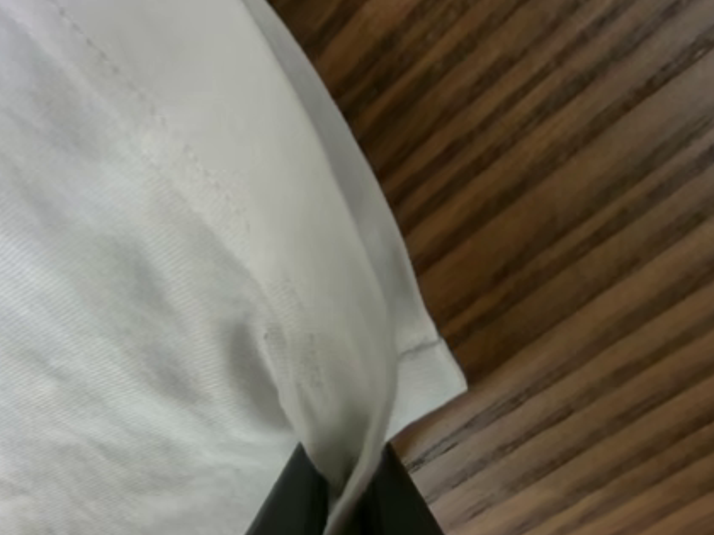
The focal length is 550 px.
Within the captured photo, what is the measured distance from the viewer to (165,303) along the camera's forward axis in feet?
0.27

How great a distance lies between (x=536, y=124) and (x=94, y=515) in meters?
0.11

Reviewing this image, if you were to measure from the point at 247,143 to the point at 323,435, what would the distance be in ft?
0.15

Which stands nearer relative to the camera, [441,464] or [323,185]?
[323,185]

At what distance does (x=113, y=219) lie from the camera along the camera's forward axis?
0.255 ft

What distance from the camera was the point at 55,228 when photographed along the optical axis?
7.9 cm

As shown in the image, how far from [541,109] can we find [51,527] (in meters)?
0.12

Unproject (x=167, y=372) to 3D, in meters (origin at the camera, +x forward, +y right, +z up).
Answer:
(0.087, -0.030, -0.017)

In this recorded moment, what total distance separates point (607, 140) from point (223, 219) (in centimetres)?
5.2

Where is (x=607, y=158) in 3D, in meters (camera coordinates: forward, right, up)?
(0.071, 0.033, 0.014)

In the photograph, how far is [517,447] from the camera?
9.3cm

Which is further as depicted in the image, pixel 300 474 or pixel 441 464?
pixel 441 464

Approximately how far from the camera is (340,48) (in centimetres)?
6.8

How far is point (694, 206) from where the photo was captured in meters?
0.07

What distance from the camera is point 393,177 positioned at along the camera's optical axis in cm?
7.4

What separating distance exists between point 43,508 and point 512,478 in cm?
9.0

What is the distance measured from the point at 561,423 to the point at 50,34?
9.3cm

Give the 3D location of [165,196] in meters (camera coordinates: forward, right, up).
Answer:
(0.076, -0.027, 0.010)

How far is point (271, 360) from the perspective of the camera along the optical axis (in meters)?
0.09

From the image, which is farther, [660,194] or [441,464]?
[441,464]

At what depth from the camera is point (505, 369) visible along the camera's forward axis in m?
0.09
